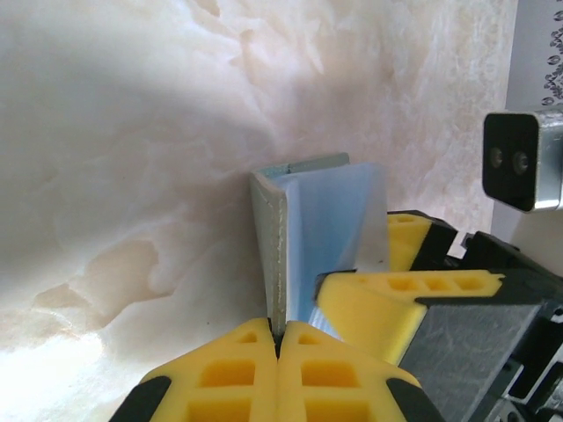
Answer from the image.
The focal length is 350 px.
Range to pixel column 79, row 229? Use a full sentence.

From the lens, pixel column 79, row 229 is about 109 millimeters away.

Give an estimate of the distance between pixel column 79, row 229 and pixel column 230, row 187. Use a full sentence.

The vector from pixel column 79, row 229 to pixel column 230, row 187 has a length of 62 millimeters.

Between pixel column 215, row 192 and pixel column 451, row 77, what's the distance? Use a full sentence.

Pixel column 451, row 77 lies at a distance from pixel column 215, row 192 of about 295 millimeters.

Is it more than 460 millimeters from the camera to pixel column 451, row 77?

no

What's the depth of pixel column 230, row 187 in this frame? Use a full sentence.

In camera coordinates, pixel column 230, row 187 has a depth of 151 millimeters.

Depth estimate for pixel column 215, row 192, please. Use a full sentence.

From the lens, pixel column 215, row 192 is about 146 millimeters away.

